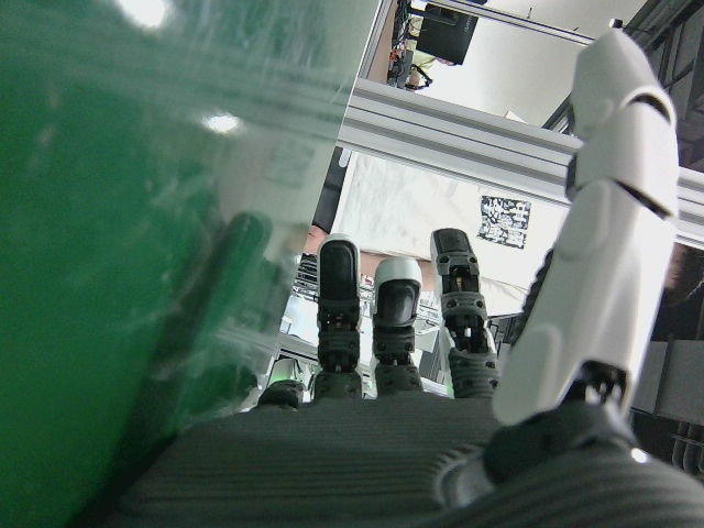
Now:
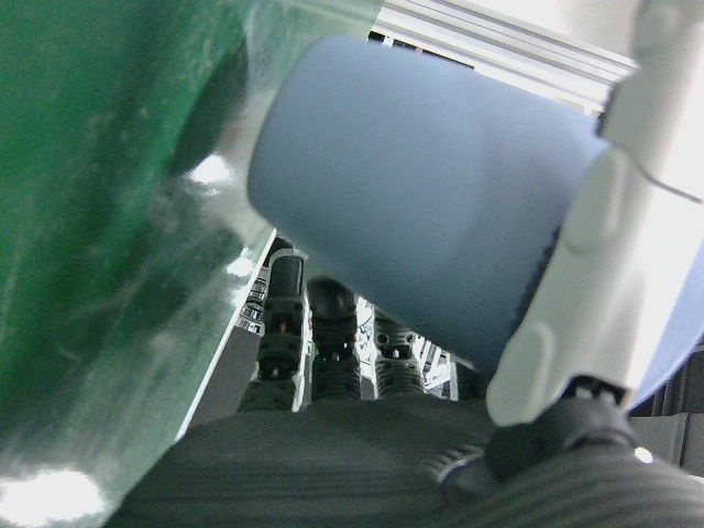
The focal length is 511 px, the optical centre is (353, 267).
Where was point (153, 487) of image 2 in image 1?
on the gripper
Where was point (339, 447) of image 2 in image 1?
on the gripper
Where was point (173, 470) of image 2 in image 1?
on the gripper
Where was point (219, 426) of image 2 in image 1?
on the gripper
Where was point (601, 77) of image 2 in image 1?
hidden
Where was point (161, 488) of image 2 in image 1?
on the gripper
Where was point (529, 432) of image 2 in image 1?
on the gripper
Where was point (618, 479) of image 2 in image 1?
on the gripper
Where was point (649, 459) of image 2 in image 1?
on the gripper
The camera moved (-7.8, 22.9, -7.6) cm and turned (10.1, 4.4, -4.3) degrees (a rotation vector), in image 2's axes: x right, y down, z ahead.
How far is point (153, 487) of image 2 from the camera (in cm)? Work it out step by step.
Match in image 1: it moves with the camera, so can't triangulate
Estimated depth ≈ 9.2 cm
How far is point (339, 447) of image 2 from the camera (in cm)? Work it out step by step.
Match in image 1: it moves with the camera, so can't triangulate
Estimated depth ≈ 9.5 cm
